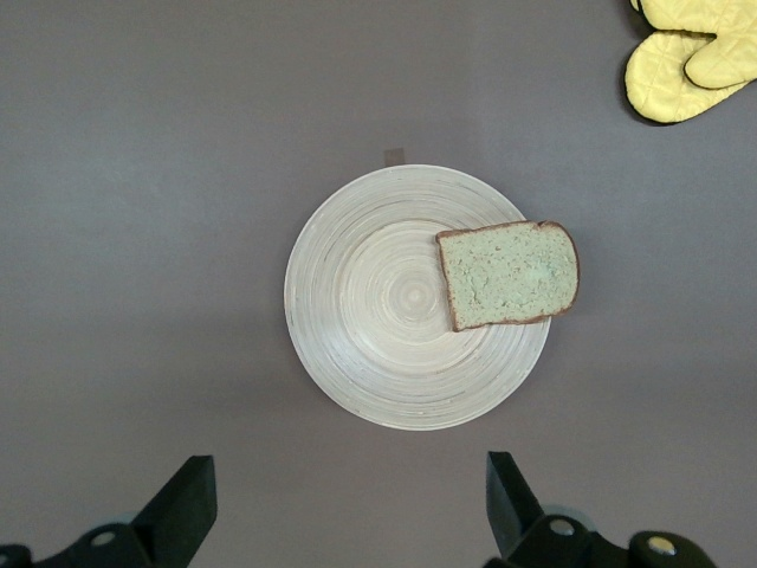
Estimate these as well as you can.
Operator: Where does the bread at (511, 272) sit, left or right, with respect to the gripper?
Robot: right
Operator: Am I, at my fingertips, closer than 22 centimetres to the plate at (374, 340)? (yes/no)
Robot: No
Operator: would 70 centimetres of forward travel leave the gripper short of the bread at (511, 272)
(yes/no)
Robot: No
